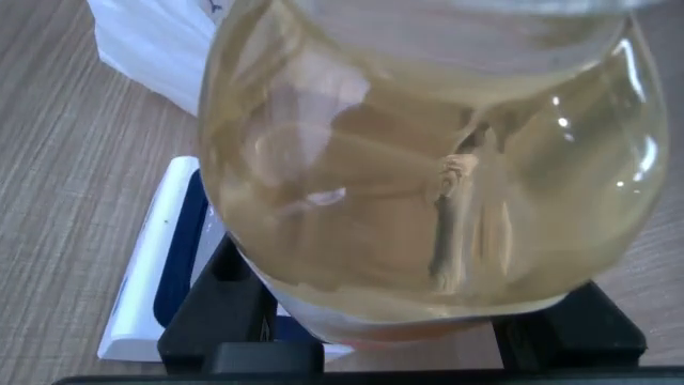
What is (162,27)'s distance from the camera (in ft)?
0.658

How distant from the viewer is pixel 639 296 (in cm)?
23.6

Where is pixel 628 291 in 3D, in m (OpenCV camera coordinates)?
(0.201, 0.071, 0.242)

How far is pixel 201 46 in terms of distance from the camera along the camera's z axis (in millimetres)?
207

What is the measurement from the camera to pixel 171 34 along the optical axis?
0.666 feet

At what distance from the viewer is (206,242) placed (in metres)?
0.183

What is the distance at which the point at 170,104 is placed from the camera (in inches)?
10.23

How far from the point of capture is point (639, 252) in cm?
24.3

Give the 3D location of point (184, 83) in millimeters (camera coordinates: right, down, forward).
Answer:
(-102, -69, 224)

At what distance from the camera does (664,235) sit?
9.24 inches

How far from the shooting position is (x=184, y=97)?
0.776ft
